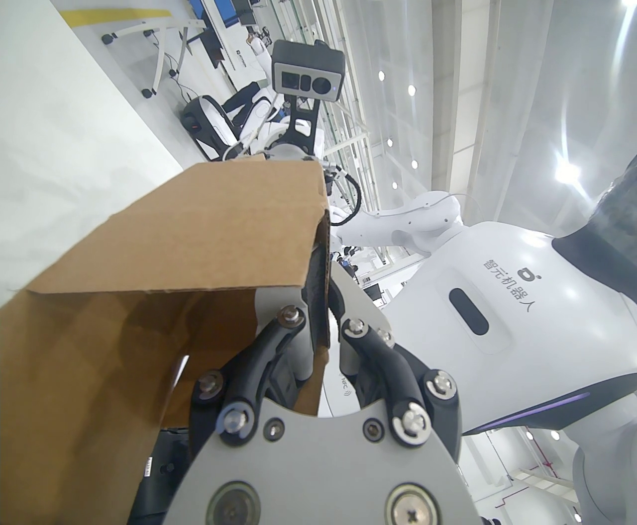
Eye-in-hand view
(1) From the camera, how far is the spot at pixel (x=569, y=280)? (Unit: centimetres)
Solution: 26.3 cm
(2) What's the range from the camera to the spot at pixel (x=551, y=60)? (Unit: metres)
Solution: 2.845 m
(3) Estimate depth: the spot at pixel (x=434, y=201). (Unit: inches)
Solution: 17.9 in
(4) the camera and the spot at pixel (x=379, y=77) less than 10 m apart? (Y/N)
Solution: Y
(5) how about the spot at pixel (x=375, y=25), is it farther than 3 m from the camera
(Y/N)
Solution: Y
